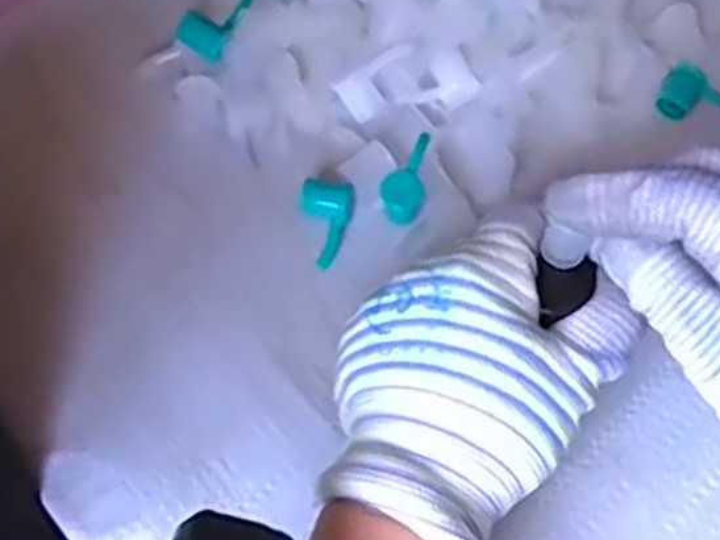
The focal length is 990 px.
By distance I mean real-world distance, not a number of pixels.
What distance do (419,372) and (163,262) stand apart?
13.3cm

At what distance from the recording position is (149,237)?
1.338 ft

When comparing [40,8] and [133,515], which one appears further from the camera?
[40,8]

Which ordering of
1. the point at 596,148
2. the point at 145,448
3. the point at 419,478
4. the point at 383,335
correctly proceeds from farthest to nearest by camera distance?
the point at 596,148
the point at 145,448
the point at 383,335
the point at 419,478

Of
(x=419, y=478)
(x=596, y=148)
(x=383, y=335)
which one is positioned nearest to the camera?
(x=419, y=478)

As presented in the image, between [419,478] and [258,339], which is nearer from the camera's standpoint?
[419,478]

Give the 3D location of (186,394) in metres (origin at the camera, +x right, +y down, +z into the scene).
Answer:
(-0.067, 0.048, 0.382)

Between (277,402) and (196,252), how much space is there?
7.3cm

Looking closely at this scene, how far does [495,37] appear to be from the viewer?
1.438 feet

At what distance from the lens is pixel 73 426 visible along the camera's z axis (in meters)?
0.375

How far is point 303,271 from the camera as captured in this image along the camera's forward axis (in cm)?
40.1

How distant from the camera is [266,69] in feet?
1.403

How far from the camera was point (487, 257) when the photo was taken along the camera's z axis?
1.082 feet

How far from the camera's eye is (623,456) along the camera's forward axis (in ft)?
1.219

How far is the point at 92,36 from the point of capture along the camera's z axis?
44.7 centimetres

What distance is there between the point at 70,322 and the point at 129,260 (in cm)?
3.4

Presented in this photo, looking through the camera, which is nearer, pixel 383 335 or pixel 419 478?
pixel 419 478

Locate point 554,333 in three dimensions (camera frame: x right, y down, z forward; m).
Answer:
(0.065, 0.021, 0.331)

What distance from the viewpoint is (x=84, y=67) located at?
44.0cm

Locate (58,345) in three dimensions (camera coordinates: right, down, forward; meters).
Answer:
(-0.116, 0.029, 0.385)

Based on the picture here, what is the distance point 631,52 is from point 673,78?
0.89 inches

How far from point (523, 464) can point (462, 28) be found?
208 millimetres

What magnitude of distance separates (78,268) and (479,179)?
168 millimetres
